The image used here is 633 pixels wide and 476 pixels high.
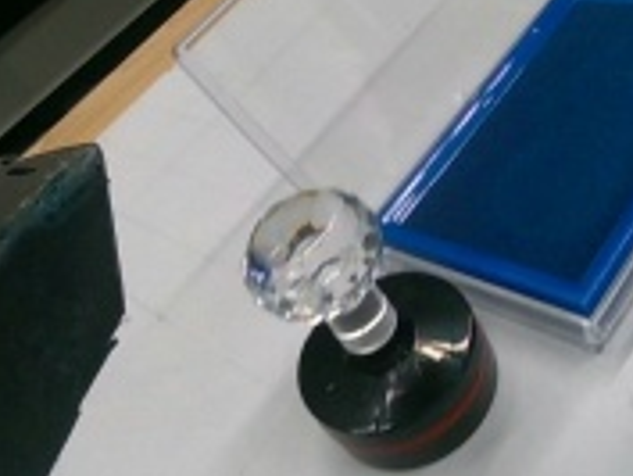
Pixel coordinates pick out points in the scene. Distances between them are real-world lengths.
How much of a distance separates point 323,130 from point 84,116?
282 millimetres

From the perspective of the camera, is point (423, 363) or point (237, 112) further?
point (237, 112)

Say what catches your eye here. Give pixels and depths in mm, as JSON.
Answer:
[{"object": "black stamp", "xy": [395, 384], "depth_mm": 200}]

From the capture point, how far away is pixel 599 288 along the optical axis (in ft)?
0.653

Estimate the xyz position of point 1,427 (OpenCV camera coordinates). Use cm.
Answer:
(-3.0, 1.8, 7.6)

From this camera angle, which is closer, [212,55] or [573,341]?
[573,341]

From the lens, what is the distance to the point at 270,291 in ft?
0.584

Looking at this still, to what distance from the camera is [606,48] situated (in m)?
0.260

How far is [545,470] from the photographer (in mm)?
190

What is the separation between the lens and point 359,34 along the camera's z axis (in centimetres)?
26.8

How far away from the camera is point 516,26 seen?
316mm

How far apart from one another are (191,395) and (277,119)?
97 mm

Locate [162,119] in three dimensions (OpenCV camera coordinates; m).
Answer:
(-0.079, -0.061, 0.408)

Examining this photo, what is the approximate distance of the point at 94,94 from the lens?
0.517 m

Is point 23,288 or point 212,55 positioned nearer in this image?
point 23,288

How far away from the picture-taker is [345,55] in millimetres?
266

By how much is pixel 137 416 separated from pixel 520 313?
0.450 feet

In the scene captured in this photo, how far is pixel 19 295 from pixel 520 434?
152 mm
